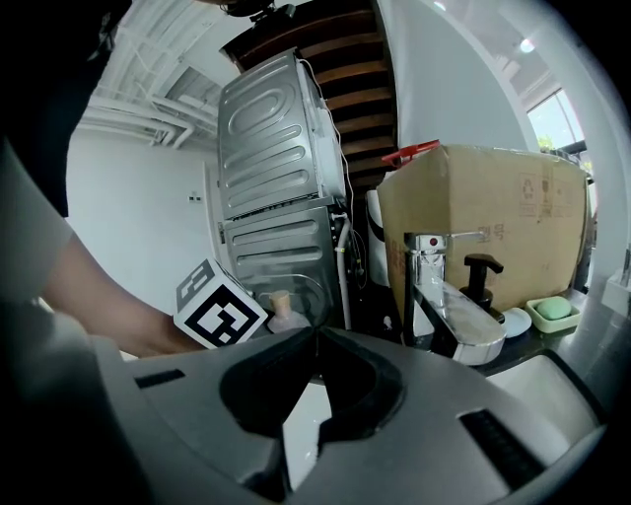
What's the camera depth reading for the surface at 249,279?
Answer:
approximately 0.630 m
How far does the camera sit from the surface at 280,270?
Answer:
approximately 0.571 m
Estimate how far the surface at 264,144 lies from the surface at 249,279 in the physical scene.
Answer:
approximately 0.570 m
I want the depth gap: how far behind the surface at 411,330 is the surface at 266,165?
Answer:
approximately 0.338 m
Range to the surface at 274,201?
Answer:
approximately 0.521 m
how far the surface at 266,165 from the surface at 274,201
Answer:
approximately 0.150 m
